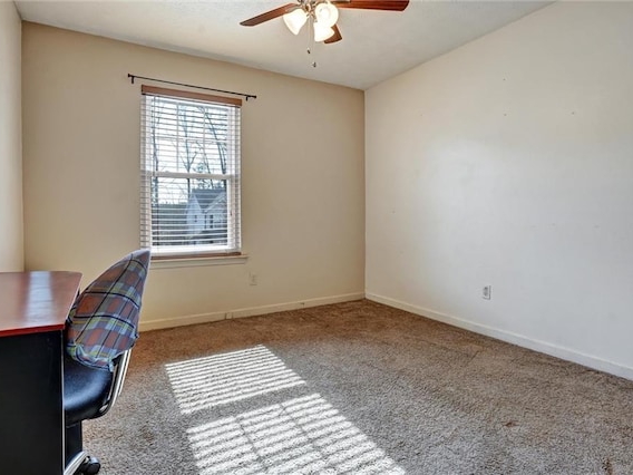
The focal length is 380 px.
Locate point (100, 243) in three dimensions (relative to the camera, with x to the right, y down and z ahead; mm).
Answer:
(-1782, 51, 3082)

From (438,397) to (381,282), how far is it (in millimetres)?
2223

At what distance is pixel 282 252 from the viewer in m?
3.95

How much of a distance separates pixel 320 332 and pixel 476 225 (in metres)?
1.63

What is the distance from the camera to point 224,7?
2621mm

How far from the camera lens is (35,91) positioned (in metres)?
2.82

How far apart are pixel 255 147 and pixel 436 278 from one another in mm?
2171

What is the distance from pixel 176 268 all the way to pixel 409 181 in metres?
2.43

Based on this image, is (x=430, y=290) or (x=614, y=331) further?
(x=430, y=290)

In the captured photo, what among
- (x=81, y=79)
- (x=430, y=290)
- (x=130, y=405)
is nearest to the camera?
(x=130, y=405)

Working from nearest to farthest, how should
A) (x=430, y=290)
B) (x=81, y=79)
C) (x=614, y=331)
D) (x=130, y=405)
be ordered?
1. (x=130, y=405)
2. (x=614, y=331)
3. (x=81, y=79)
4. (x=430, y=290)

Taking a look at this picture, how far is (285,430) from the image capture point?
1.78 meters

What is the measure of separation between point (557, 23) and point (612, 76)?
0.56 m

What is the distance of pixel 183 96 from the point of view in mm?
3354

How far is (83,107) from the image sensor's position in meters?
2.98

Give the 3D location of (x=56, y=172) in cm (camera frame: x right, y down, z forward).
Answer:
(-203, -51, 291)

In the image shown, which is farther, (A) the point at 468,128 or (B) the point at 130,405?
(A) the point at 468,128

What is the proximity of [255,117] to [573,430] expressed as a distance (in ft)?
11.0

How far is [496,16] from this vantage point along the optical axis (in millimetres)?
2830

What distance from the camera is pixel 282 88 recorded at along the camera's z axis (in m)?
3.88

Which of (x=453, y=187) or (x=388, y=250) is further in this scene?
(x=388, y=250)

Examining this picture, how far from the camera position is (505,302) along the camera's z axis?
309 cm

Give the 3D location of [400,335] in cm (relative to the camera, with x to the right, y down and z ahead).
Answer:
(71, 82, 321)
